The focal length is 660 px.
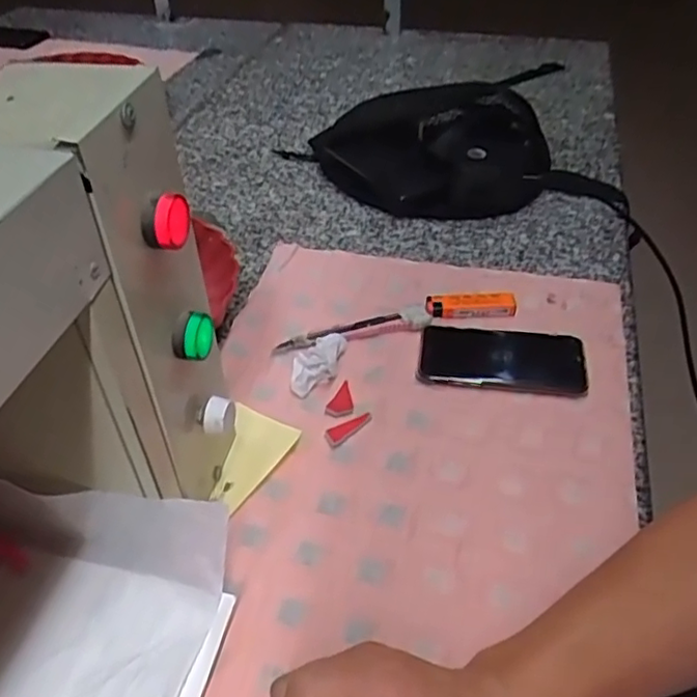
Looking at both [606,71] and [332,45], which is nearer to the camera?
[606,71]

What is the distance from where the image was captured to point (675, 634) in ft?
1.146

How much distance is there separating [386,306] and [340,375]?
0.115 meters

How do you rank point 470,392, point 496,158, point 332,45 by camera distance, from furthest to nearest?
point 332,45 > point 496,158 > point 470,392

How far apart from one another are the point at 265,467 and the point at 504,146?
1.582ft

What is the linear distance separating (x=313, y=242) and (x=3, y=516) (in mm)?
407

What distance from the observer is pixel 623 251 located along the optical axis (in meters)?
0.689

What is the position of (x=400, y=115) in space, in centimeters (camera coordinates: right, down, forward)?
(6.9, -30.5, 86.6)

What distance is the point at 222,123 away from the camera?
95.1 centimetres

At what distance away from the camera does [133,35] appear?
4.081 ft

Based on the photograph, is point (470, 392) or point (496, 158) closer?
point (470, 392)

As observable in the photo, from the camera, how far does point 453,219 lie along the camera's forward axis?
28.97 inches

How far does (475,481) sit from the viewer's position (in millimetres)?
475

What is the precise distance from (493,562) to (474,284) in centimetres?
30.4

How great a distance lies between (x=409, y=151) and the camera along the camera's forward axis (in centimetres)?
83.5

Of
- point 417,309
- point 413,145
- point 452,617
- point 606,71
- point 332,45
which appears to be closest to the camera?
point 452,617

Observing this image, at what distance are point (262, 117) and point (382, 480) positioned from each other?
2.165ft

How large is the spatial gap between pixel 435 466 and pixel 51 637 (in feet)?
0.883

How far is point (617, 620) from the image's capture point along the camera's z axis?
0.351 m

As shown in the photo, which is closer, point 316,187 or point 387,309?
point 387,309

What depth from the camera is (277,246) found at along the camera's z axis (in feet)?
2.329

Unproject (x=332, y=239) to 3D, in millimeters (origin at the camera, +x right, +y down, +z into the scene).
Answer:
(-17, -118, 716)

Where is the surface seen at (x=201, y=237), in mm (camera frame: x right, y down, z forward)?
(-146, -111, 658)
